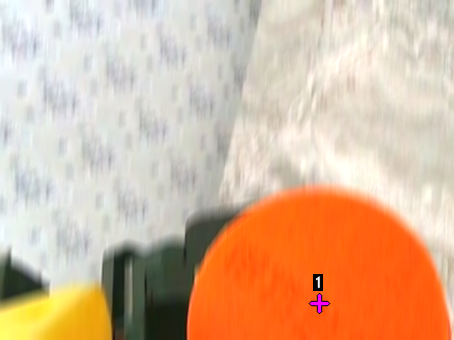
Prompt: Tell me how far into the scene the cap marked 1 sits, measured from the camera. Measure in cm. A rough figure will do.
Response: About 9cm.

